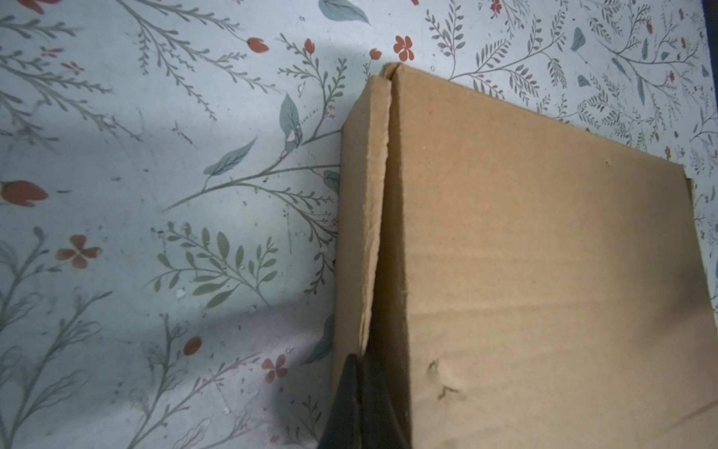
Operator: At what distance from the camera does the lid at (524,253) appear (cm)?
Robot: 11.5 centimetres
Operator: Estimate depth: pixel (180,78). (Unit: cm)
Robot: 11.6 centimetres
Operator: Report the depth value at pixel (406,88). (Unit: cm)
Robot: 10.1 centimetres
Operator: Given pixel (639,147) and pixel (254,202), return the one farther from the camera.
Robot: pixel (639,147)
Operator: Say the depth of pixel (374,265). (Unit: cm)
Robot: 9.1 centimetres
Operator: Tell me the distance between the camera and pixel (646,271). (Unit: cm)
Robot: 15.8 centimetres
Operator: Is pixel (308,76) out past 8 centimetres from the camera? (yes/no)
Robot: yes
